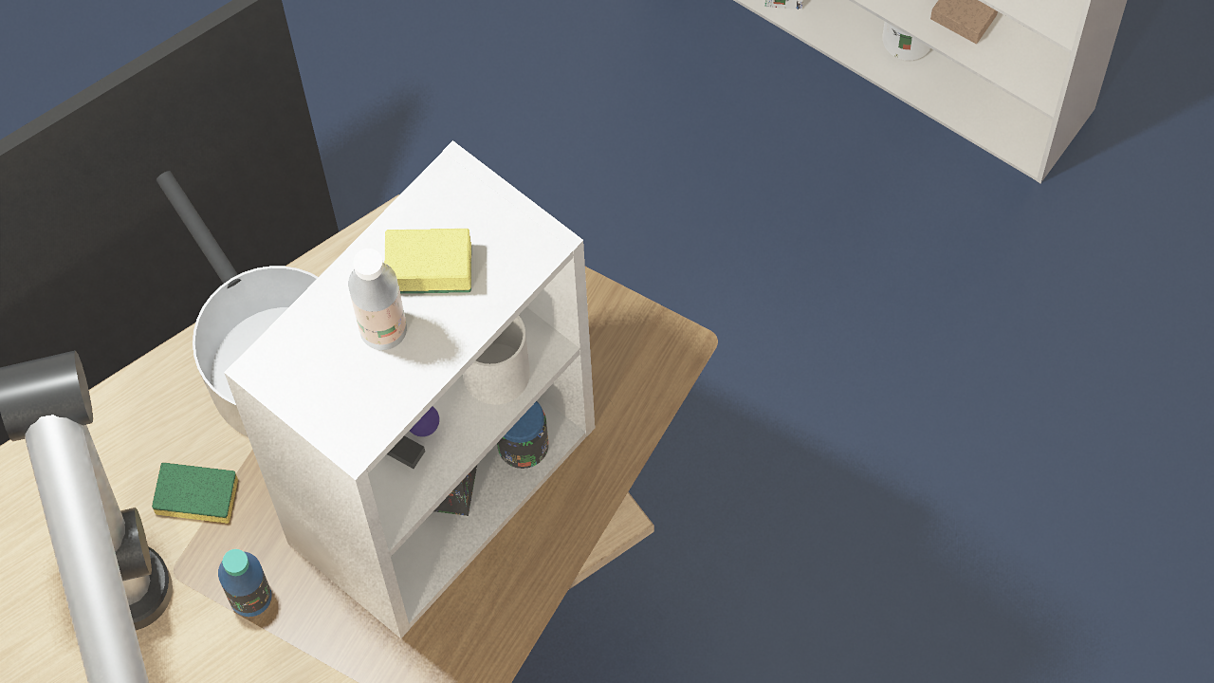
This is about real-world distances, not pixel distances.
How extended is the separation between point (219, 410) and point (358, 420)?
0.611m

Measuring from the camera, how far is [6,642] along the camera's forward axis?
3348 millimetres

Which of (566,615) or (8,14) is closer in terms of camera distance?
(566,615)

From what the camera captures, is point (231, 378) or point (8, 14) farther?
point (8, 14)

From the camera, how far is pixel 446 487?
3.122m

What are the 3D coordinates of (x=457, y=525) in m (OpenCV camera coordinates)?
(-0.187, 0.230, 3.381)

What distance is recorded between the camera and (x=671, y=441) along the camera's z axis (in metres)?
4.259

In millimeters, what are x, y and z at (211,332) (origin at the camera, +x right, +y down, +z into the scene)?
(-507, -12, 3454)

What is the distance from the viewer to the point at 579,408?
3.370 m

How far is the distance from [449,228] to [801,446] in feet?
4.601

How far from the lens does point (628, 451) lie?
343.5 cm

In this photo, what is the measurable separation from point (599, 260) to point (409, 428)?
1.539 meters

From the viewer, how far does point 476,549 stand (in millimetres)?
3367

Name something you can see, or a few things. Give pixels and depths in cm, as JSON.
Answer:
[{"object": "sponge", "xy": [430, 259], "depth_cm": 290.6}]

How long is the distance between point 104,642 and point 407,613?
50.5 centimetres

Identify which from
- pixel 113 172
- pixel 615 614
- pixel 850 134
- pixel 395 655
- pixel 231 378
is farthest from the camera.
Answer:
pixel 850 134

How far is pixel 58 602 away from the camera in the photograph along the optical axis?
3.368 m

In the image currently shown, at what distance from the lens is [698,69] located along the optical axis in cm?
453.4
